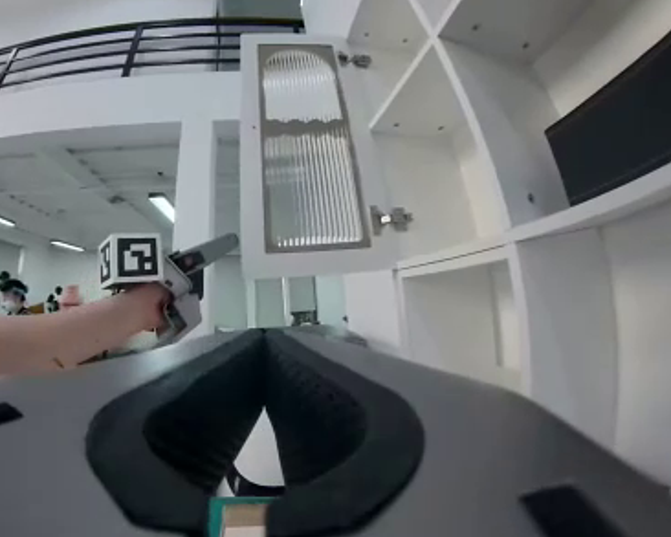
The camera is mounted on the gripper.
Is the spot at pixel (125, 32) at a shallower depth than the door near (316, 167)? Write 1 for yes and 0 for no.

0

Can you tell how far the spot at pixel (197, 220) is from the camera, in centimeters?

about 142.4 centimeters

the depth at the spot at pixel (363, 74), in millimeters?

about 614 millimeters

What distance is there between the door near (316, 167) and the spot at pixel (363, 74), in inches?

about 12.6 inches

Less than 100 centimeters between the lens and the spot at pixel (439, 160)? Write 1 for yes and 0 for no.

1

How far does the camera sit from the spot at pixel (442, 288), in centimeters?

about 58.8 centimeters

